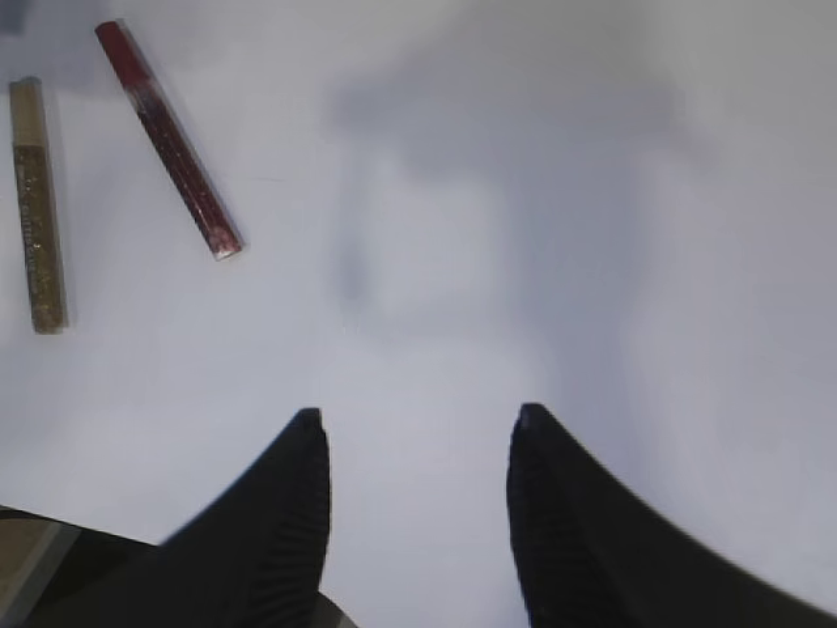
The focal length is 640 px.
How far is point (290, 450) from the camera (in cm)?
9.7
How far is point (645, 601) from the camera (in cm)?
6.3
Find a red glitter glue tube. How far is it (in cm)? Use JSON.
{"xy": [135, 75], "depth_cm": 32.5}
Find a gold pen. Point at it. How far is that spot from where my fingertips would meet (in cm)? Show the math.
Where the fingertips would meet: at (415, 424), depth ≈ 12.1 cm
Gold pen: at (35, 199), depth ≈ 33.3 cm
Forward = object depth - fingertip depth = 33.3 - 12.1 = 21.2 cm
Right of the fingertips ≈ -19.7 cm
Down from the fingertips ≈ -7.2 cm
Straight-line distance = √(forward² + right² + down²) = √(21.2² + (-19.7)² + (-7.2)²) = 29.8 cm
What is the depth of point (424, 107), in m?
0.329
